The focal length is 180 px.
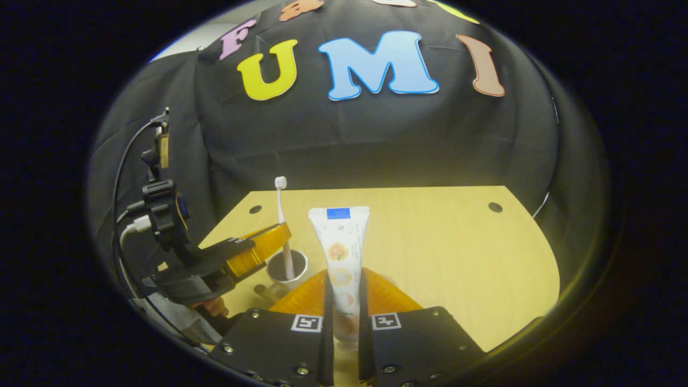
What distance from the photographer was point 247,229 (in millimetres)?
492

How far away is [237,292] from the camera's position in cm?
28.7

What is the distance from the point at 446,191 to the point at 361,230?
530 mm

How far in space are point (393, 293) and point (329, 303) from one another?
0.137ft

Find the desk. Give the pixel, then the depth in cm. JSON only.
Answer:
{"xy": [457, 252], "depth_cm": 30.9}

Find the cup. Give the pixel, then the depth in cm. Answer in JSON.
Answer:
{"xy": [274, 266], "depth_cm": 26.5}

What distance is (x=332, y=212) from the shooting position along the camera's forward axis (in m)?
0.121

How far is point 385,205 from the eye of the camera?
52.1 cm

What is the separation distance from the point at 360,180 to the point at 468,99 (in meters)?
0.524

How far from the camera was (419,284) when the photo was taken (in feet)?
0.891

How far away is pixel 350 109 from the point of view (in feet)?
1.669

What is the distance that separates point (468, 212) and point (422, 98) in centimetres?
41.0

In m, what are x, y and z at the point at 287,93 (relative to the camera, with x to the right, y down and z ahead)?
(-0.218, -0.452, 0.519)

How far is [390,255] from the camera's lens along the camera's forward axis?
35.2 centimetres

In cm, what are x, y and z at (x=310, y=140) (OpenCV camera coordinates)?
(-12.9, -24.7, 61.2)

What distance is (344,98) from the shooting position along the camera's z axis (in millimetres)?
490

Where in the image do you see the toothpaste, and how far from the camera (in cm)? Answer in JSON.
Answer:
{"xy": [341, 252], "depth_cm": 11.6}

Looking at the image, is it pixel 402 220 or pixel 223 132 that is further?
pixel 223 132

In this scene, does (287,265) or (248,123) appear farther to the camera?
(248,123)
